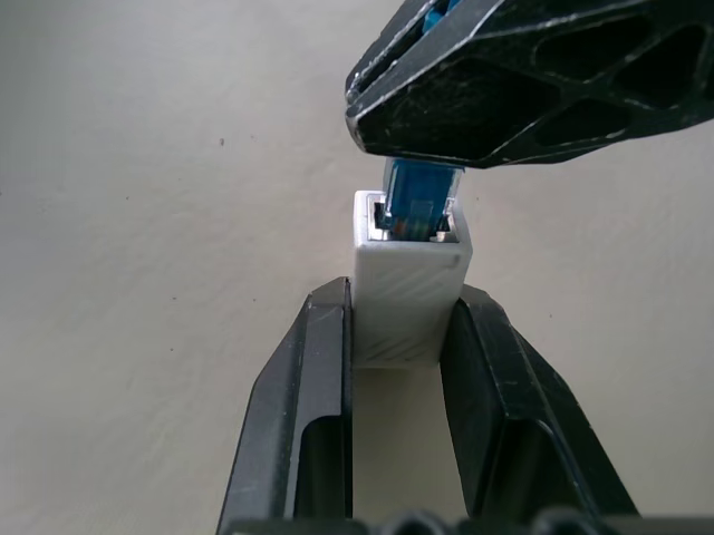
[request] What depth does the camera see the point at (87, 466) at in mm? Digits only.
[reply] 83
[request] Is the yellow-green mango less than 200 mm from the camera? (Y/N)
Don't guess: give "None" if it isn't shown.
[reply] None
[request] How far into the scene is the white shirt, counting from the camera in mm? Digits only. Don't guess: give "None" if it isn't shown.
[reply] None
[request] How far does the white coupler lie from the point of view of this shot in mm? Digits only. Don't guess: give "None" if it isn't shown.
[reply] 79
